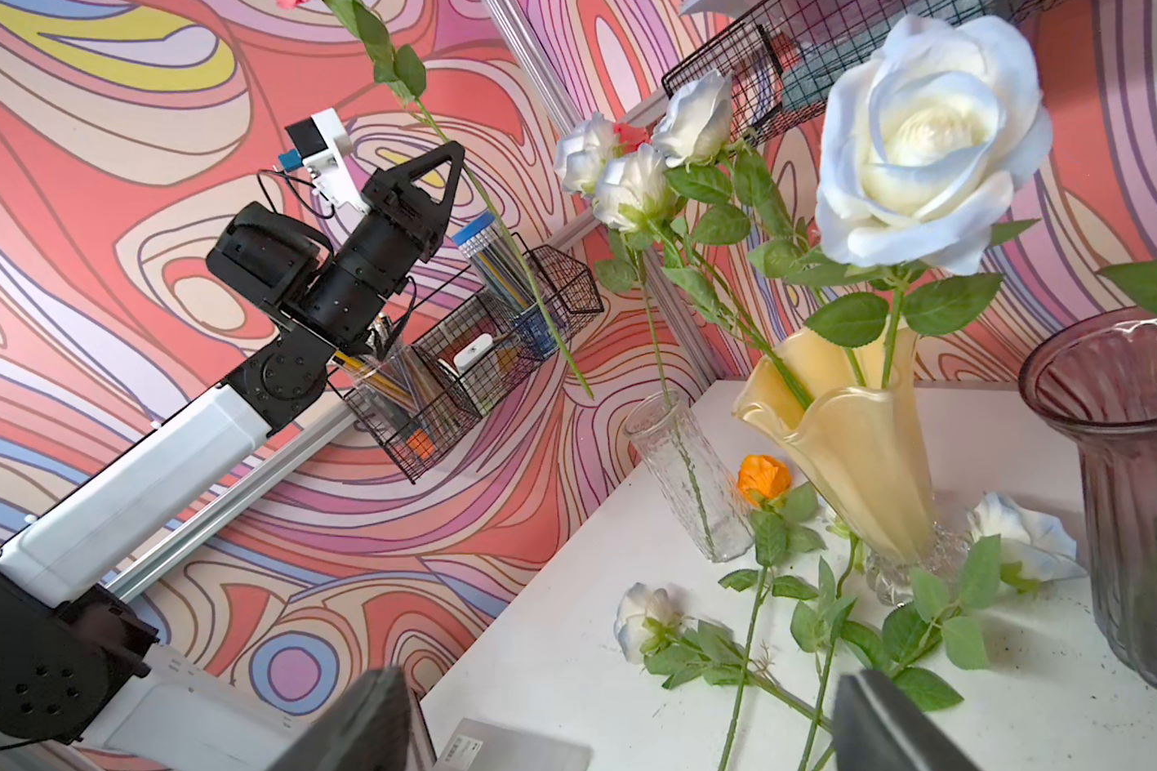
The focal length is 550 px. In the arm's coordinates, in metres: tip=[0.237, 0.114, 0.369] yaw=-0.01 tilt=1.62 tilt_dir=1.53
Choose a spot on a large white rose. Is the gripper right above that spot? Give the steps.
Large white rose: at (938, 118)
Where the gripper would land: below the image
Offset right in the image ~ 0.135 m
Offset up in the image ~ 0.142 m
Image right, in the arm's axes = (cos(yaw), sin(yaw)) = (cos(-0.01), sin(-0.01)) = (1.000, -0.010)
Image up, in the arm's axes = (-sin(yaw), cos(yaw)) = (0.010, 1.000)
Move = offset right * image right + offset up * image up = 0.135 * (1.000, -0.010) + 0.142 * (0.010, 1.000) = (0.136, 0.141) m
Goal = tip + move = (0.237, 0.114) + (0.136, 0.141) = (0.373, 0.255) m
Length of the move = sqrt(0.136**2 + 0.141**2) = 0.196 m
Lined up (within 0.02 m)? 0.196 >= 0.02, so no
